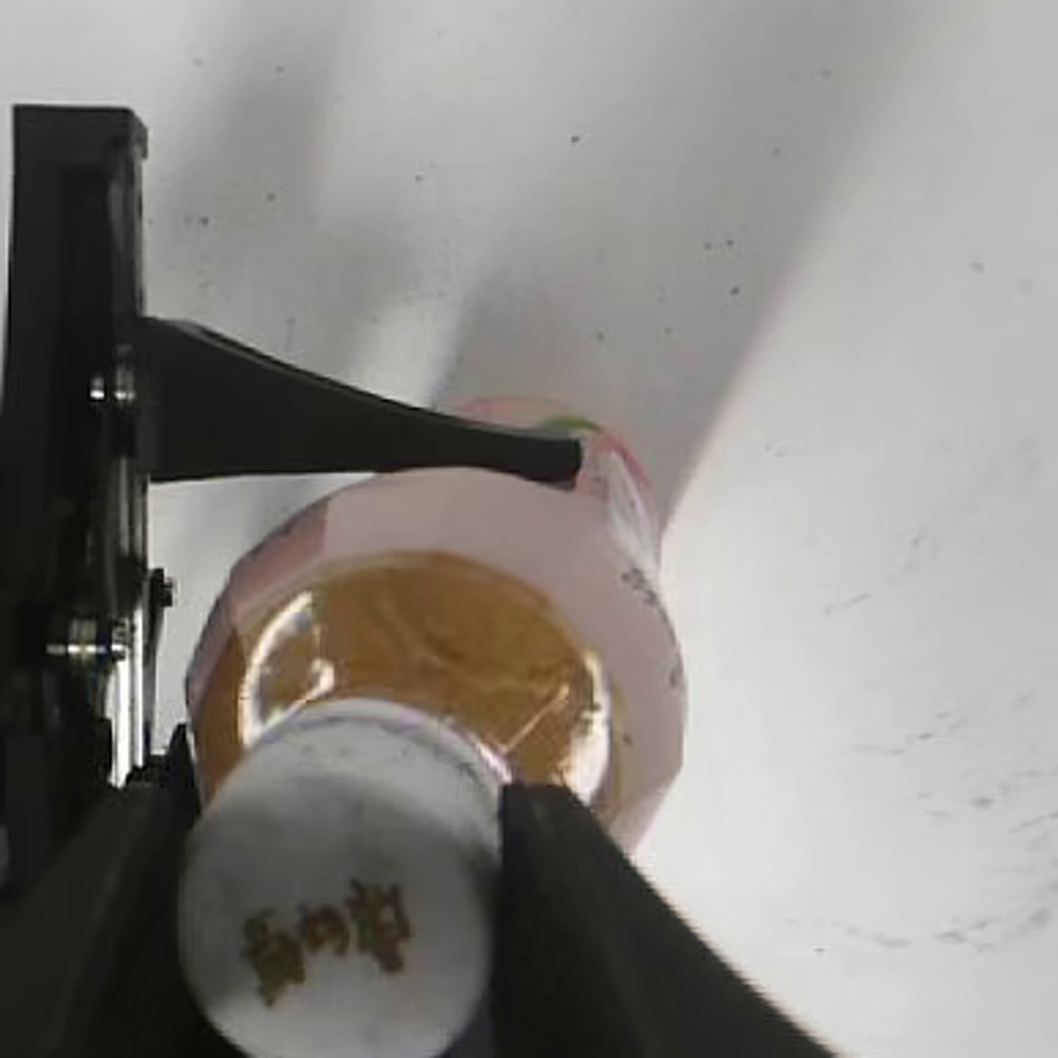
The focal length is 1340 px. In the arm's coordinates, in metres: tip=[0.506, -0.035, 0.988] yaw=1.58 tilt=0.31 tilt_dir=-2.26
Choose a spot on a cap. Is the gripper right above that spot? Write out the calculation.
Cap: at (334, 917)
Where the gripper would land: (344, 887)
Error right in the picture ~ 0.001 m
Error up in the picture ~ 0.001 m
Picture right, in the arm's axes = (cos(yaw), sin(yaw)) = (cos(1.58), sin(1.58)) = (-0.009, 1.000)
Picture up, in the arm's axes = (-sin(yaw), cos(yaw)) = (-1.000, -0.009)
Move = error right * picture right + error up * picture up = 0.001 * (-0.009, 1.000) + 0.001 * (-1.000, -0.009) = (-0.001, 0.001) m
Goal = tip + move = (0.506, -0.035) + (-0.001, 0.001) = (0.505, -0.034) m
Distance to move = sqrt((-0.001)**2 + 0.001**2) = 0.001 m
Lined up (within 0.02 m)? 0.001 < 0.02, so yes
